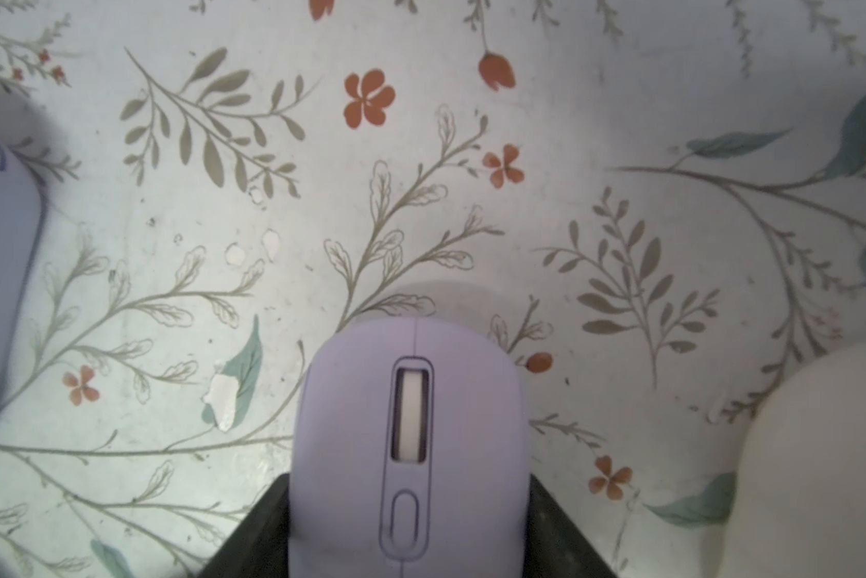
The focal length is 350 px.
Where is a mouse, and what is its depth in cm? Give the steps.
Position in the image: (408, 494)
Endpoints: (292, 465), (529, 465)
Size in the image = 529 - 292 = 237 px
Actual size: about 5.7 cm
Distance = focal length * actual size / size in the image = 350 * 5.7 / 237 = 8.4 cm
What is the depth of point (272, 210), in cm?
11.0
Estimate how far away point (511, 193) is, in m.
0.11
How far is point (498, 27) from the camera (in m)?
0.10
